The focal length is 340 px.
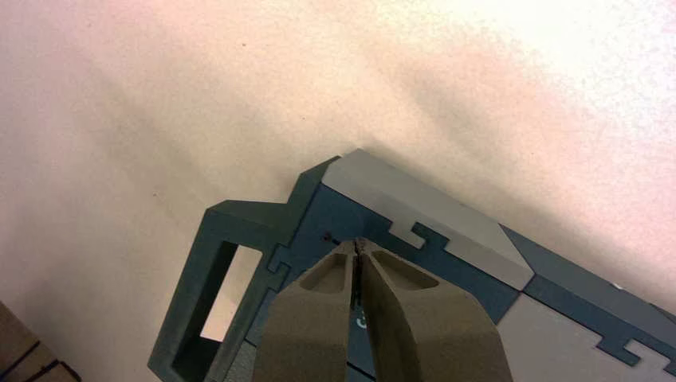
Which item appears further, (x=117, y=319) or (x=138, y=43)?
(x=117, y=319)

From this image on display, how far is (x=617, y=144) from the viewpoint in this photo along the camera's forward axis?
201 mm

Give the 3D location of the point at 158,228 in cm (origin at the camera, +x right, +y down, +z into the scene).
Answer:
(-15.3, 3.4, 29.0)

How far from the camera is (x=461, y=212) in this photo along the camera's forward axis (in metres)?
0.184

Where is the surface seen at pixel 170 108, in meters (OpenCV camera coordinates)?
(-0.130, -0.063, 0.264)

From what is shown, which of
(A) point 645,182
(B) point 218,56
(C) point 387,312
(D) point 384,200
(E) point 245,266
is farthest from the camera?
(E) point 245,266

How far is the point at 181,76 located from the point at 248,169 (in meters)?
0.088

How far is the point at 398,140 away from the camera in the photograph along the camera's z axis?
0.754 ft

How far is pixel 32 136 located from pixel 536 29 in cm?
40.7

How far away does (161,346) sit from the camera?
200 mm

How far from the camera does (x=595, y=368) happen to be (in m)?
0.146

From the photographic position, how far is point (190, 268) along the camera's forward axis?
183 millimetres

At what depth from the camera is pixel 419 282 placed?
0.307ft

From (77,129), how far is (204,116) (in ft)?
0.410

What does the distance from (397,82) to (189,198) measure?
0.611 ft

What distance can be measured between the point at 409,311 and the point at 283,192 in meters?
0.191

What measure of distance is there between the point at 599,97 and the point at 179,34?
28.4 cm

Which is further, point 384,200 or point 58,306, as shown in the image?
point 58,306

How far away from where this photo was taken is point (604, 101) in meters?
0.198

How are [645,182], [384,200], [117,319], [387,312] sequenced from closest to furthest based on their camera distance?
[387,312] → [384,200] → [645,182] → [117,319]

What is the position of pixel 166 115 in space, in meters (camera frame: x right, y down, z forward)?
(-0.134, -0.058, 0.266)

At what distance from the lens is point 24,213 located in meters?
0.323

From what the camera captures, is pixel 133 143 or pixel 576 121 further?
pixel 133 143
